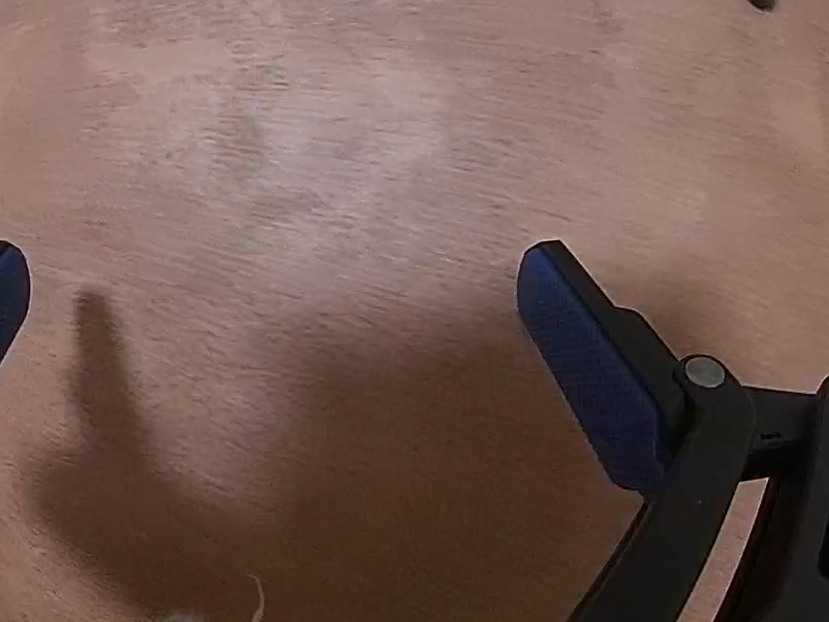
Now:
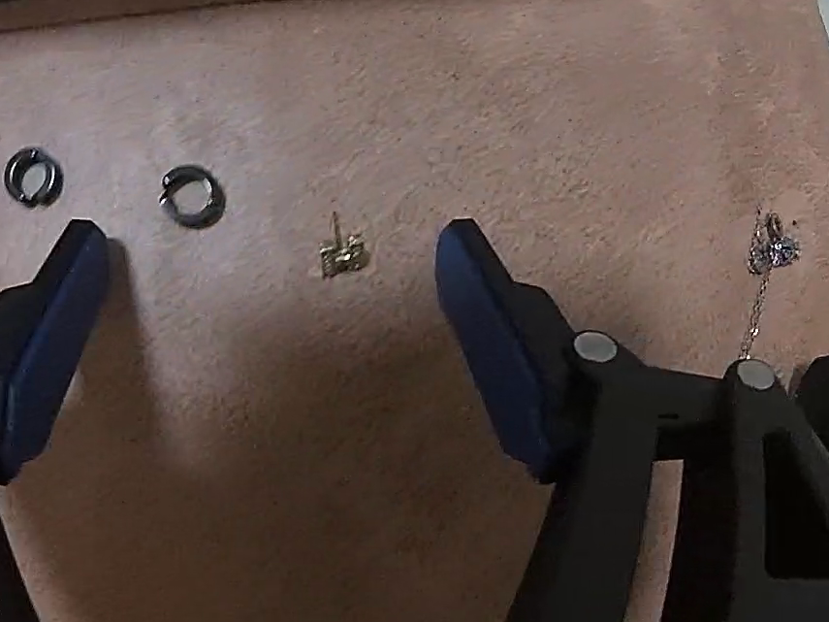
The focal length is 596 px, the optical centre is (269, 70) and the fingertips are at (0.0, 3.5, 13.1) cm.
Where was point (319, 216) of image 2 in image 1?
[825, 19]
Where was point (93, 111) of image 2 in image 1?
out of view
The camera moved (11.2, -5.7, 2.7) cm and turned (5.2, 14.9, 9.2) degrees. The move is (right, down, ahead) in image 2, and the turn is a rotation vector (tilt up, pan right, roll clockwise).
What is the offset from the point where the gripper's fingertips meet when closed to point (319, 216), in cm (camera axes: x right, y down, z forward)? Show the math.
In image 1: (825, 19)
Lens distortion: too large to triangulate
Estimated depth ~ 12.7 cm
Right of the camera = (x - centre x) * depth / focal length = (319 - 269) * 12.7 / 596 = 1.1 cm
Down from the camera = (y - centre y) * depth / focal length = (216 - 70) * 12.7 / 596 = 3.1 cm
Offset = (right, down, depth) - fingertips = (1.1, 3.1, 12.7) - (0.0, 3.5, 13.1) = (1.1, -0.4, -0.4) cm
Would closing now pinch that exact spot? yes
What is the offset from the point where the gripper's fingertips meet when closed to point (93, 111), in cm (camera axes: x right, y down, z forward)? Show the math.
In image 1: out of view, so can't triangulate
Estimated depth ~ 13.8 cm
Right of the camera = (x - centre x) * depth / focal length = (93 - 269) * 13.8 / 596 = -4.1 cm
Down from the camera = (y - centre y) * depth / focal length = (111 - 70) * 13.8 / 596 = 0.9 cm
Offset = (right, down, depth) - fingertips = (-4.1, 0.9, 13.8) - (0.0, 3.5, 13.1) = (-4.1, -2.6, 0.7) cm
Would closing now pinch that exact spot? no
